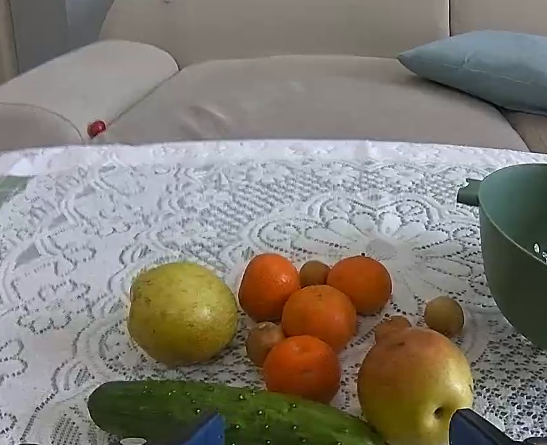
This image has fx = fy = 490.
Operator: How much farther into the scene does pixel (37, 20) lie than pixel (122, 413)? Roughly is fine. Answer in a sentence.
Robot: Behind pixel (122, 413), at a greater camera distance, sits pixel (37, 20), by 220 cm.
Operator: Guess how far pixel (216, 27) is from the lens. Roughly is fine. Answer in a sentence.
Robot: Pixel (216, 27) sits 127 cm from the camera.
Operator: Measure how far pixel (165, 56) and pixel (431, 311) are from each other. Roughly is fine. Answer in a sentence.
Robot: The vector from pixel (165, 56) to pixel (431, 311) has a length of 116 cm.
